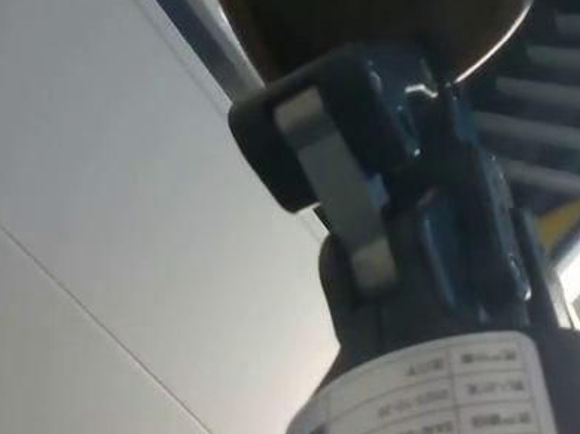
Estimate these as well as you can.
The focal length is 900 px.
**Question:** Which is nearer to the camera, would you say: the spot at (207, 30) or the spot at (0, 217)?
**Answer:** The spot at (0, 217)

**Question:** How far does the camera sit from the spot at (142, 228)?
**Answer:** 1.48 m

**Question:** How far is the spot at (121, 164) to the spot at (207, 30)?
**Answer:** 0.34 m

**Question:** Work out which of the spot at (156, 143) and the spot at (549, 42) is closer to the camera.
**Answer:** The spot at (156, 143)

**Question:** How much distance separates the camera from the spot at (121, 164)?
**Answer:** 1.42 m

